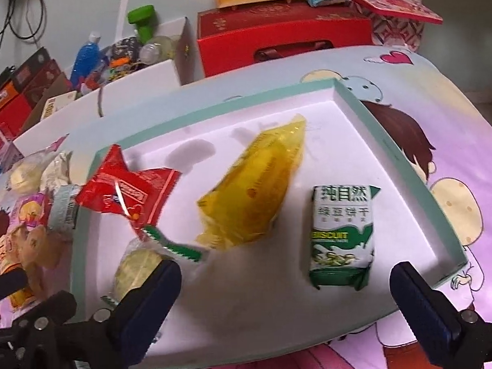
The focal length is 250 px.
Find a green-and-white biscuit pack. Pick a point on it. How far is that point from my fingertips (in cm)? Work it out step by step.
Where the fingertips would meet: at (285, 257), depth ≈ 12.9 cm
Green-and-white biscuit pack: at (341, 233), depth ≈ 15.7 cm
Forward = object depth − fingertip depth = 15.7 − 12.9 = 2.8 cm
Right of the fingertips ≈ 3.6 cm
Down from the fingertips ≈ -0.7 cm
Straight-line distance = √(forward² + right² + down²) = √(2.8² + 3.6² + (-0.7)²) = 4.6 cm
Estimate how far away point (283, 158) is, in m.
0.169
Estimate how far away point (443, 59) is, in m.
0.764
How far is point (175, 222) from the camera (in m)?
0.203
